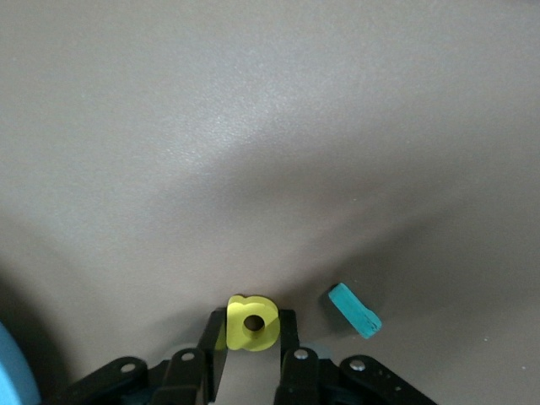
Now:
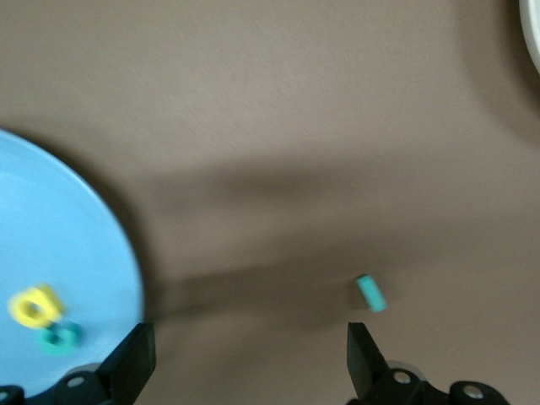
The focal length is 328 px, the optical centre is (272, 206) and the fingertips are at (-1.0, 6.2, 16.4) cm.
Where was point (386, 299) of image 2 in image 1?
[376, 316]
